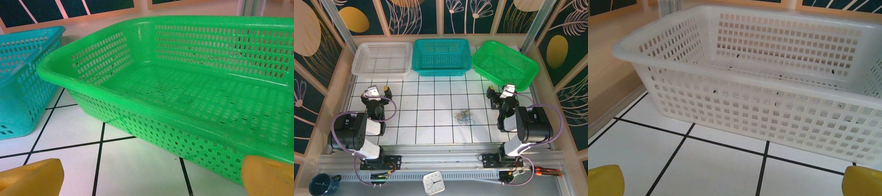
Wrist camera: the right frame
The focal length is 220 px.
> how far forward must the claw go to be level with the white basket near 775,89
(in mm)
It's 103 mm.
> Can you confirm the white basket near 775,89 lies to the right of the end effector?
Yes.
